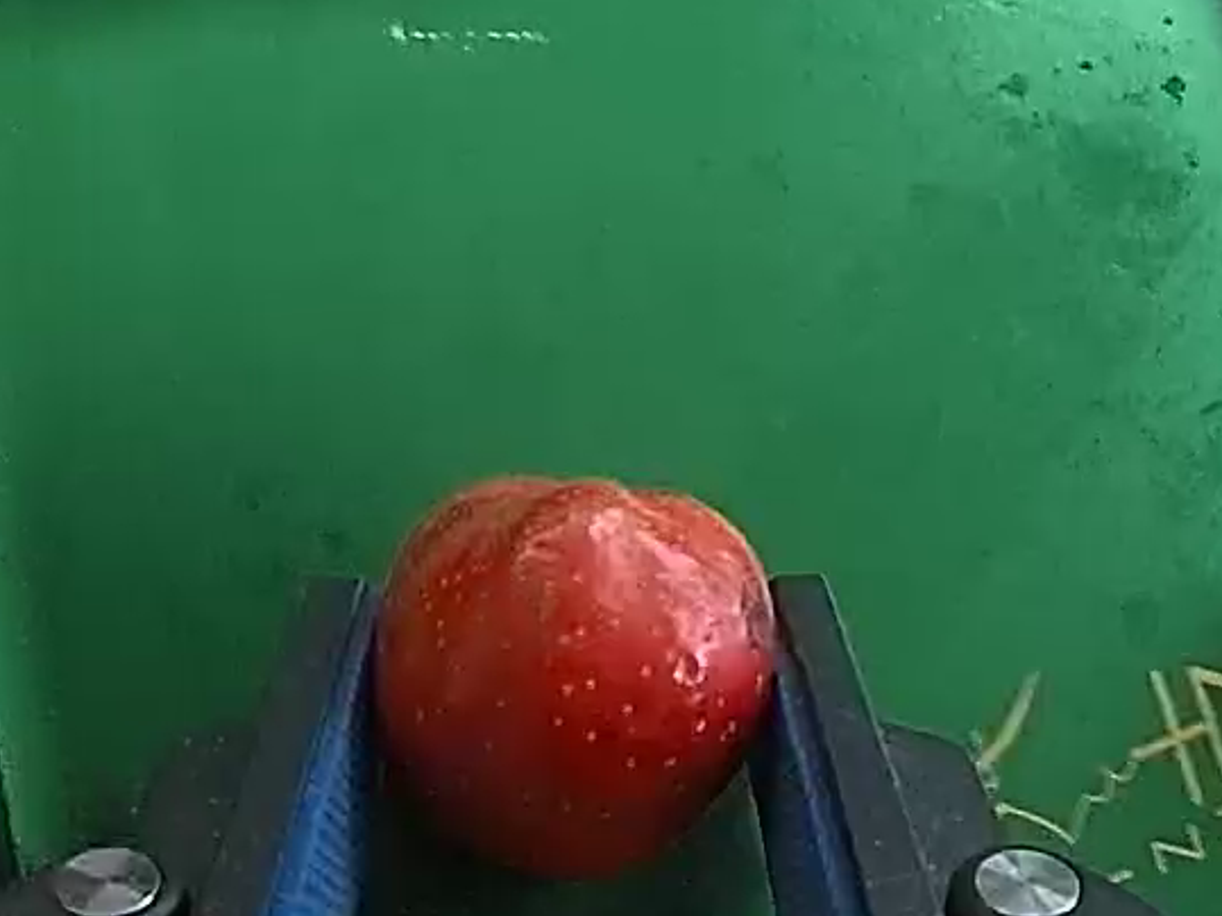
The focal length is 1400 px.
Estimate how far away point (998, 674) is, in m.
0.14
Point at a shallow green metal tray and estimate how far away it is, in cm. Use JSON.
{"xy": [776, 139], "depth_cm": 16.3}
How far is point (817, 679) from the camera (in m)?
0.10
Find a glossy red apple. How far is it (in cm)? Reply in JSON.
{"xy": [576, 676], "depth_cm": 9.9}
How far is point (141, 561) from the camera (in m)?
0.13
